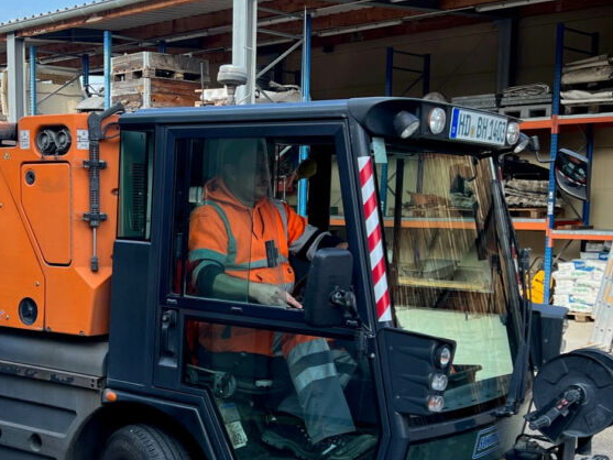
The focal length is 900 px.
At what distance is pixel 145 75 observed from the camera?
15512 millimetres

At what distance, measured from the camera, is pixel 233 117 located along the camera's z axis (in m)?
3.97

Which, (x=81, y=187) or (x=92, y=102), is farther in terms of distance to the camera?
(x=92, y=102)

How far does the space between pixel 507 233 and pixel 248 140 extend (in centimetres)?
139

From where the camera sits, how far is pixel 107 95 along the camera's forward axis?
637 inches

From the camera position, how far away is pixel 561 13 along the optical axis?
15.5 metres

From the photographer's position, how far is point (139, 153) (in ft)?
14.2

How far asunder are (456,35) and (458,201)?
13300mm

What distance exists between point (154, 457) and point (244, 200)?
4.10 ft

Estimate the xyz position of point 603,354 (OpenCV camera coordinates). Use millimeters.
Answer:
(1274, 545, 4075)

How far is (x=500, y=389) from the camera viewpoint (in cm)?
415

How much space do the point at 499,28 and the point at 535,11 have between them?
0.62 m

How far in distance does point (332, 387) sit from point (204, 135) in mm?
1264

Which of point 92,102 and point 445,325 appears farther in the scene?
point 92,102

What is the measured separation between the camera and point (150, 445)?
409 cm

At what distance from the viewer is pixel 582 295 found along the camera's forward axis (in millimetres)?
13887

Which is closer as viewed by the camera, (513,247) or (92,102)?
(513,247)

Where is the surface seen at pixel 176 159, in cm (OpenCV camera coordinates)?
(-60, -33, 408)

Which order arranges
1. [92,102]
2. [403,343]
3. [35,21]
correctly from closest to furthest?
[403,343], [92,102], [35,21]

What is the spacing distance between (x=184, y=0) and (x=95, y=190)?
403 inches

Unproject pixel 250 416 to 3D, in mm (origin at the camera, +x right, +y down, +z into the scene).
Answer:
(-248, 821, 3924)

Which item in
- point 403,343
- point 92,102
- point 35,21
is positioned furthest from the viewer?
point 35,21

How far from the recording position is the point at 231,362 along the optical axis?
3943mm
